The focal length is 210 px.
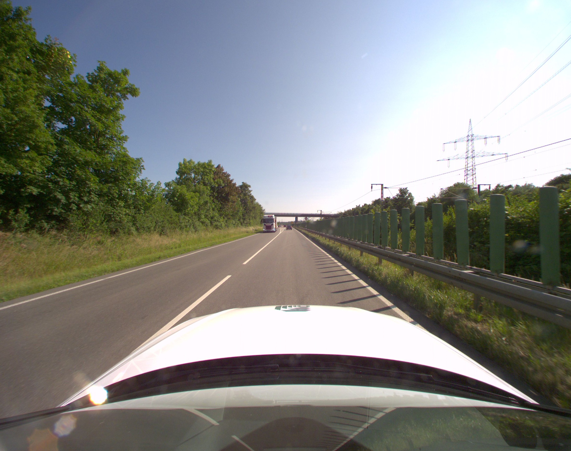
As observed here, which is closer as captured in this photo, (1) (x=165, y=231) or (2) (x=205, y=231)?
(1) (x=165, y=231)

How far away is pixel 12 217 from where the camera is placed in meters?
9.37

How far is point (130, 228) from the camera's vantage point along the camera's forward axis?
13834 mm

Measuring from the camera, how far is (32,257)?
768 cm

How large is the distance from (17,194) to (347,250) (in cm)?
1496

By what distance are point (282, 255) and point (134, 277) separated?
19.4 ft

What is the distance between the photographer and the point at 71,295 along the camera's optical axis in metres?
4.89

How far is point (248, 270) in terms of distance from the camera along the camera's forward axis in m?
7.20

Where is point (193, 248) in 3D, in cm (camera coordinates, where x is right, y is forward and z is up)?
(-633, 1416, -162)

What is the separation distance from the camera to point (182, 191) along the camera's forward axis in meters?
21.3

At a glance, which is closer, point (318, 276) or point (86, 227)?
point (318, 276)

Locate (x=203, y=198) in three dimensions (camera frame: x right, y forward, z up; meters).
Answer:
(-9.97, 24.61, 2.96)

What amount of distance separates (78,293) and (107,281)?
1139 millimetres

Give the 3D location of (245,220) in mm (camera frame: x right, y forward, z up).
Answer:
(-10392, 50001, 854)

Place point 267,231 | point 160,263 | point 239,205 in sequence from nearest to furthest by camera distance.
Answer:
point 160,263 → point 239,205 → point 267,231

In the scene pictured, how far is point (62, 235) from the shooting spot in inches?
396

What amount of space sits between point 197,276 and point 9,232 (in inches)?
364

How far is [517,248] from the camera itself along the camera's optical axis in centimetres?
464

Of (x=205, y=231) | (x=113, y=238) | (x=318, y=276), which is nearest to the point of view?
(x=318, y=276)

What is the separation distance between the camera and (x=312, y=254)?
1093cm

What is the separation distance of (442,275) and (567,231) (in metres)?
2.50

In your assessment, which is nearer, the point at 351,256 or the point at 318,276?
the point at 318,276

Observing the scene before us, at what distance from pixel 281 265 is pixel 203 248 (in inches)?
340
